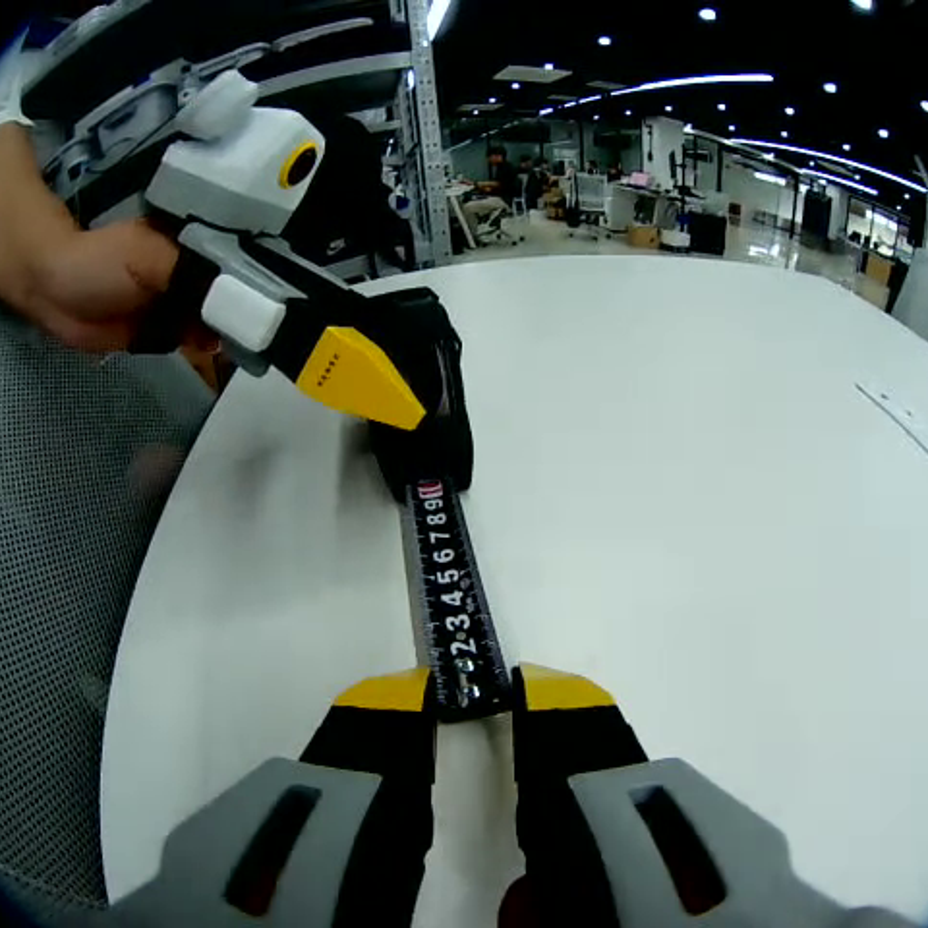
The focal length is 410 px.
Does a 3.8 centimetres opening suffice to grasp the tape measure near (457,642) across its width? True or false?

True

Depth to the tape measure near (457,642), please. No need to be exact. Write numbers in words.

Twelve centimetres

